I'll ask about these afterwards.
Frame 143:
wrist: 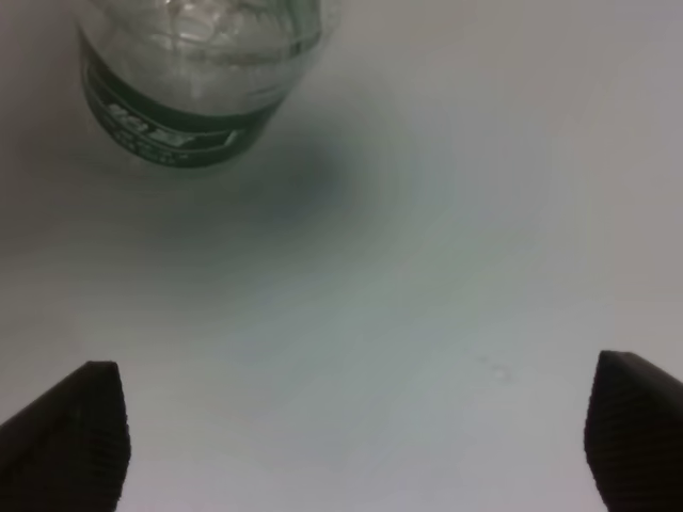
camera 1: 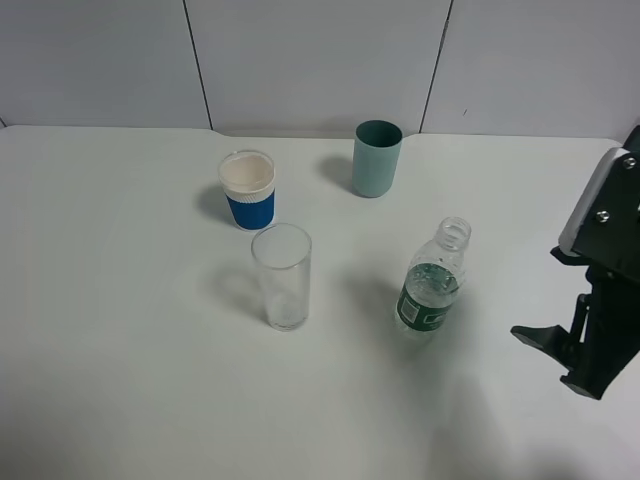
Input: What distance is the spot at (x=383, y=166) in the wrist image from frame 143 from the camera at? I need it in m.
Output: 0.27 m
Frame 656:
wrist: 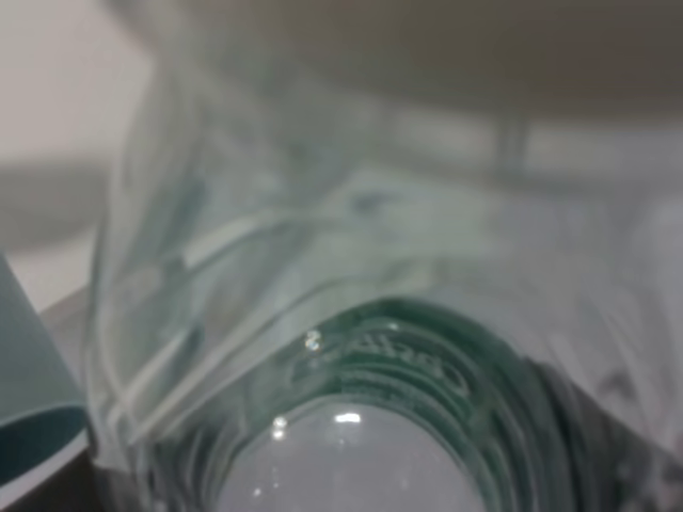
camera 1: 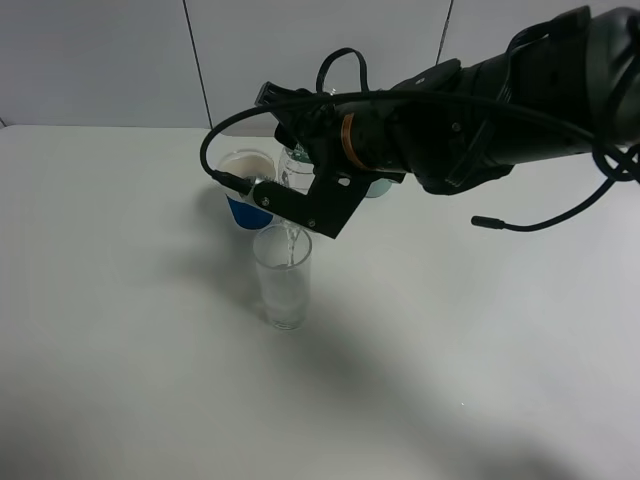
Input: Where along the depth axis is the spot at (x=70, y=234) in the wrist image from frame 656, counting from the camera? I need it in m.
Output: 0.30 m
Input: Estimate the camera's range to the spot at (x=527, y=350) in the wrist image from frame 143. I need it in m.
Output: 0.29 m
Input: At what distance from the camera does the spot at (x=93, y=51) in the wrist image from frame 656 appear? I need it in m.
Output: 0.23 m
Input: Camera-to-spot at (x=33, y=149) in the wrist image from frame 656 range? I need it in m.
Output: 0.24 m
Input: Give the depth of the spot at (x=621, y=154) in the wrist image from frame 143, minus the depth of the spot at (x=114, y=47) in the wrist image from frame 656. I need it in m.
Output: 0.09 m
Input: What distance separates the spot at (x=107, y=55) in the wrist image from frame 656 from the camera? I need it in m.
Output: 0.23 m
